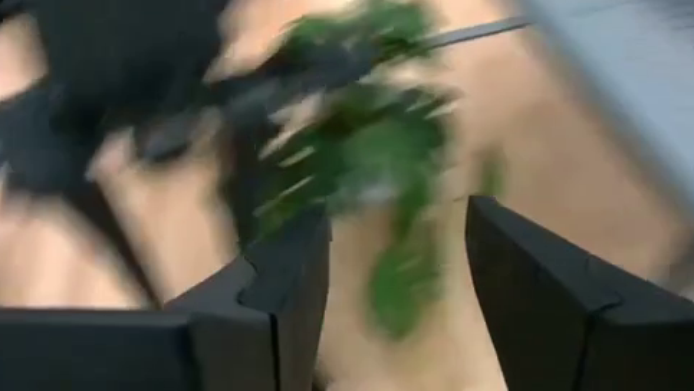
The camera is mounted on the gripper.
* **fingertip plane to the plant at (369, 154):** 12.8 centimeters.
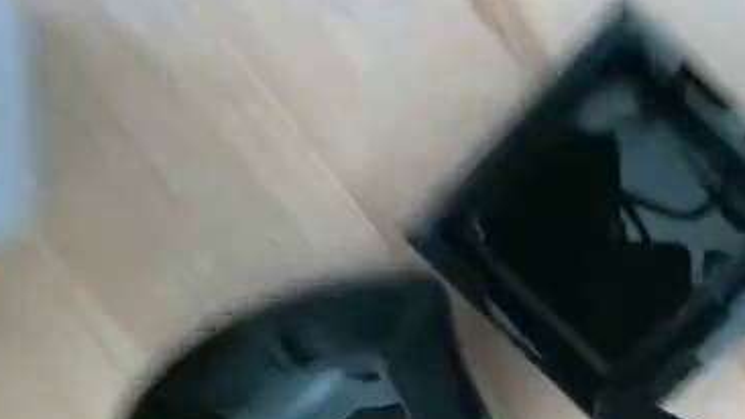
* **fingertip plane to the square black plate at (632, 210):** 3.7 centimeters.
